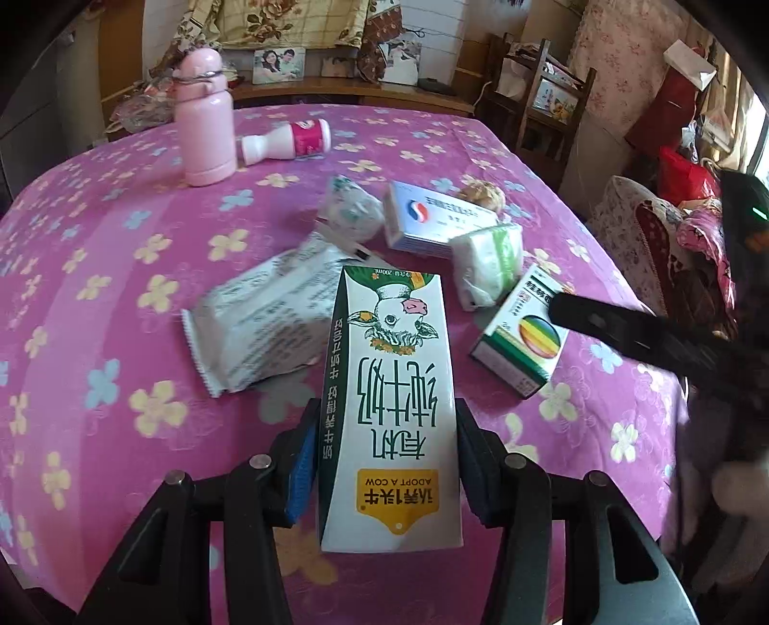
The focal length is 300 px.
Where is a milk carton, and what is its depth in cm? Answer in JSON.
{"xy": [390, 408], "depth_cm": 10.0}
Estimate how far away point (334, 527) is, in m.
0.077
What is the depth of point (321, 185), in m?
0.287
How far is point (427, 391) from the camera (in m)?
0.105
